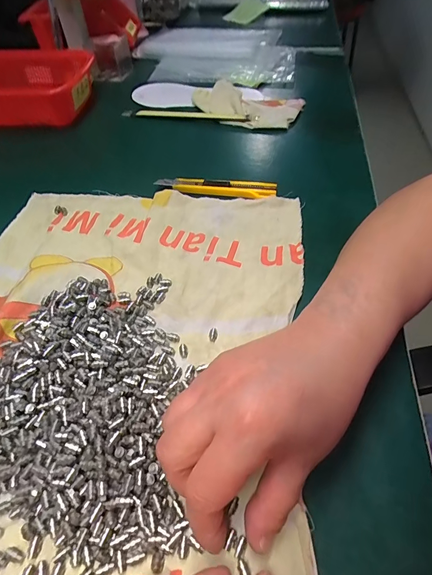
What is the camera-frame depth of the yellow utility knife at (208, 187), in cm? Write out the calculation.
Edge pixels: (154, 184), (277, 191)
Real size across the line of sight ≈ 13.7 cm
Apparent size = √((277 - 154)² + (191 - 184)²) = 123 px
Focal length ≈ 350 px
Distance from the camera = focal length · real size / apparent size = 350 · 13.7 / 123 = 39.0 cm
